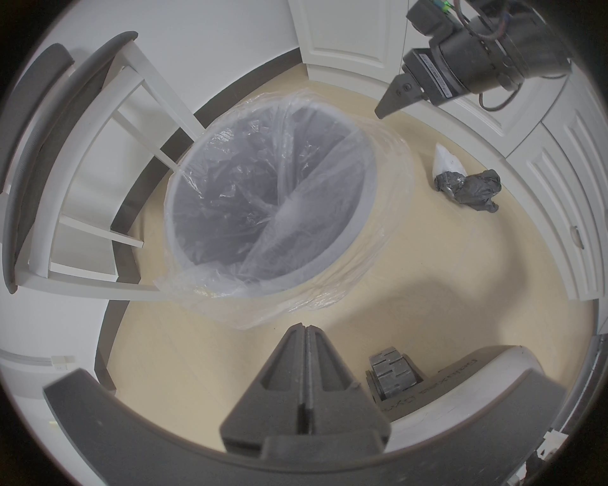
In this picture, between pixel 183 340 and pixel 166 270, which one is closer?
pixel 183 340

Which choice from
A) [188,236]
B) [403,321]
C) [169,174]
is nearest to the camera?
[188,236]

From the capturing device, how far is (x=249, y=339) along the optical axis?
32.3 centimetres

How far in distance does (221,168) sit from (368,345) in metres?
0.397

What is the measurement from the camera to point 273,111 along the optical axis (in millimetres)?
168

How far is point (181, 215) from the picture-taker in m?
0.164

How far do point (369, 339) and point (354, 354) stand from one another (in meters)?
0.043

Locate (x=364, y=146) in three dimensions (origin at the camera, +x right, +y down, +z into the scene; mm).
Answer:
(55, -88, 130)

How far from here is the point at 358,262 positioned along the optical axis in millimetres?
324

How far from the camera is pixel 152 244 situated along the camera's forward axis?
46.8 centimetres

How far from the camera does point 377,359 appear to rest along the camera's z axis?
21.9 cm

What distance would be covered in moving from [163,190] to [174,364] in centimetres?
63.4

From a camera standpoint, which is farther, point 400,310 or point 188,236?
point 400,310

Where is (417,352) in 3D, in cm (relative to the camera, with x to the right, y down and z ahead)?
(23.9, 23.1, 25.9)

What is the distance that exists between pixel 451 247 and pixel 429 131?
391 mm

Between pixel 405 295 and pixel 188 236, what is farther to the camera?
pixel 405 295

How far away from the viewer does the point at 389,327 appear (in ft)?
0.931

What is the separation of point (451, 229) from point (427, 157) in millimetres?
222

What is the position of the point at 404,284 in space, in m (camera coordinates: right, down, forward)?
(0.210, 0.087, 0.301)

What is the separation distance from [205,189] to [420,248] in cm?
41.3

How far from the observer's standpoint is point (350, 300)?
31.2 centimetres

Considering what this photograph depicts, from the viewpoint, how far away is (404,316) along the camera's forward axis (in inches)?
11.19

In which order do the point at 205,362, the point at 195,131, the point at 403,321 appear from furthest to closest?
the point at 205,362 → the point at 403,321 → the point at 195,131
